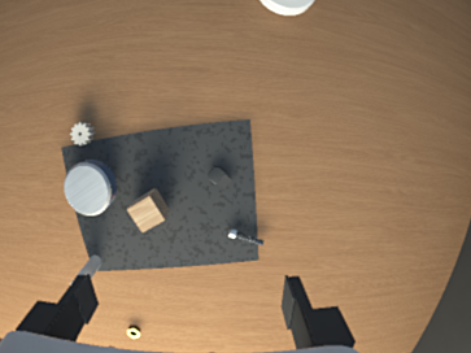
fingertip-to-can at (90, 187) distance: 31.1 cm
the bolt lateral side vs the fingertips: right
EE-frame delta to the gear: left: 19.3 cm, up: 6.9 cm, forward: 27.1 cm
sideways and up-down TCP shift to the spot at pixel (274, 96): right: 9.7 cm, up: 11.3 cm
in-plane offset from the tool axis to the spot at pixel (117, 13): left: 14.2 cm, up: 25.9 cm
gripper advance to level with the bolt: 27.9 cm
